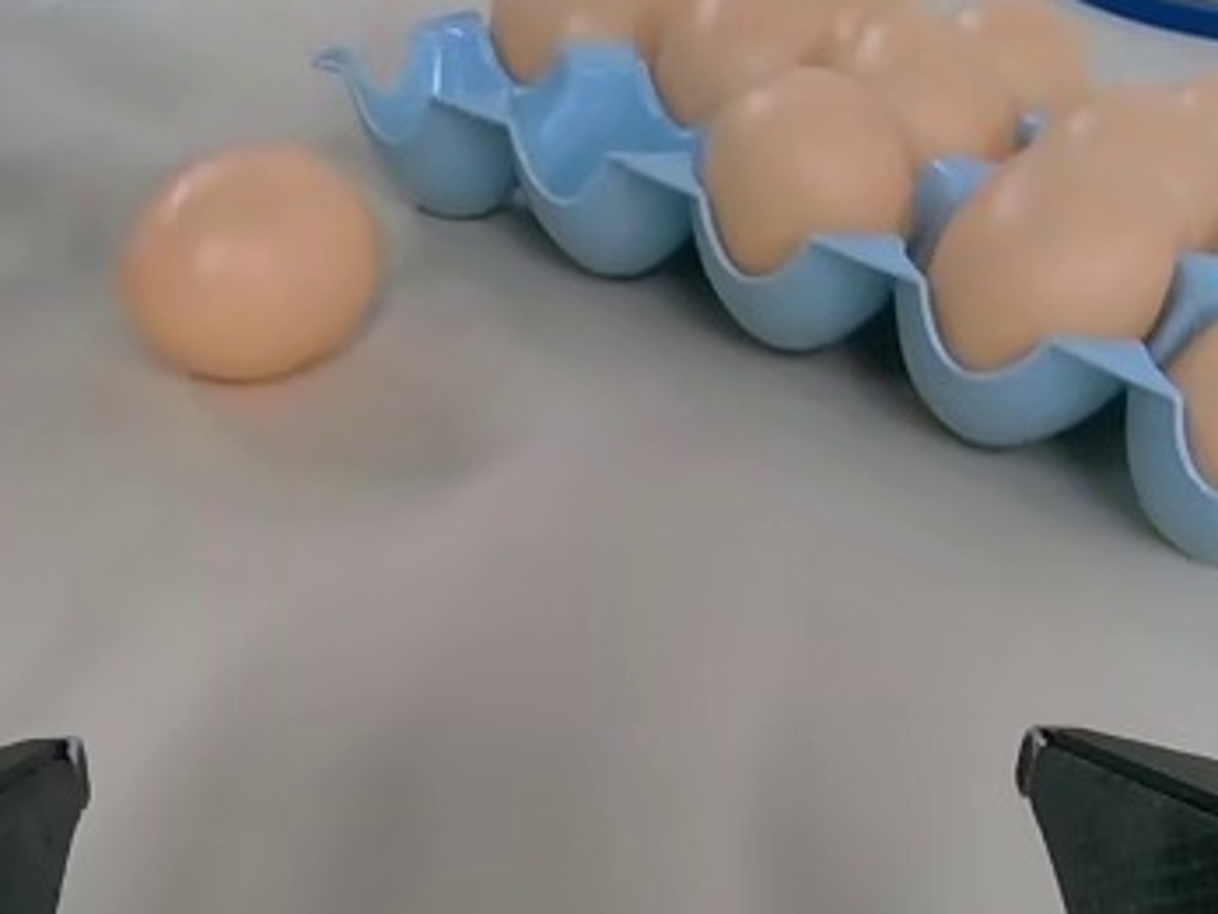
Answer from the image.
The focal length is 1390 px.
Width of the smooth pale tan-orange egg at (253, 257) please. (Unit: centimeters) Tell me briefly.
Around 4.5 centimetres, I'd say.
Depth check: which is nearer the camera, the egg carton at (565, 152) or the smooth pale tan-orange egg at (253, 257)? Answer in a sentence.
That would be the smooth pale tan-orange egg.
